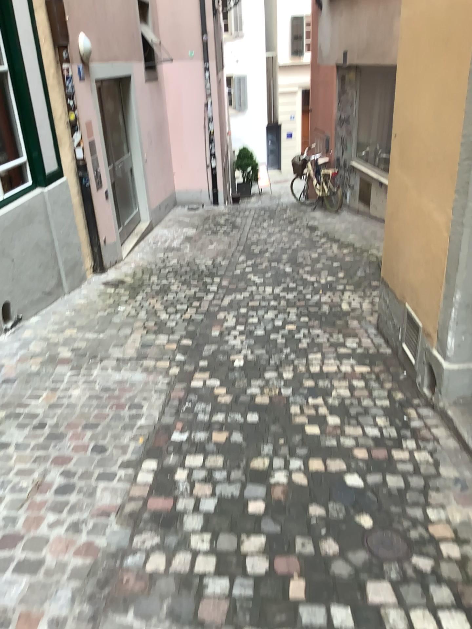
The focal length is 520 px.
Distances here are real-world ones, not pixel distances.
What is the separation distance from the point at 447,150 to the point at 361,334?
1658 mm

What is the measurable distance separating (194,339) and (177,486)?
5.34ft

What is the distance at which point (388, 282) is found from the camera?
12.5 ft

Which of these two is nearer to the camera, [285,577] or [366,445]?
[285,577]

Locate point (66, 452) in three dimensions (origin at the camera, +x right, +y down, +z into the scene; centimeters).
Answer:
(-83, 71, 257)

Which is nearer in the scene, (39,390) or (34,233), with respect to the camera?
(39,390)

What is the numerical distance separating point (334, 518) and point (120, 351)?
6.71 ft

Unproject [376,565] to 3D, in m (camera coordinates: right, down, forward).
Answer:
(0.52, 0.95, 1.92)

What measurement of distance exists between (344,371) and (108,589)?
6.48 feet

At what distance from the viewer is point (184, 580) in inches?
74.4

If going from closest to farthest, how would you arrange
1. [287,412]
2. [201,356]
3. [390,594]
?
[390,594] → [287,412] → [201,356]

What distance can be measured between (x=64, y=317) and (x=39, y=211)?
106cm

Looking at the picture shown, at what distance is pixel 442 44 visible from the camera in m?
2.54

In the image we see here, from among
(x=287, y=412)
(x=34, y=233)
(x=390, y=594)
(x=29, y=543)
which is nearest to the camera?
(x=390, y=594)

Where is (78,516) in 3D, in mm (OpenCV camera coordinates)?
(-649, 865, 2162)

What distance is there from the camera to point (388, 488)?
90.8 inches

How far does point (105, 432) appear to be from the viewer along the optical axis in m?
2.73

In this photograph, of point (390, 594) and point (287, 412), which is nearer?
point (390, 594)

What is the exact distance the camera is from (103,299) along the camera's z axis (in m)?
4.75

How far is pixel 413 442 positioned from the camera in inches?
104

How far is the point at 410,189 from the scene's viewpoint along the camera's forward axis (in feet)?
10.3

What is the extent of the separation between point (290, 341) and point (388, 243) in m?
0.99

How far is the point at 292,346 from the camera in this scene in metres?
3.69
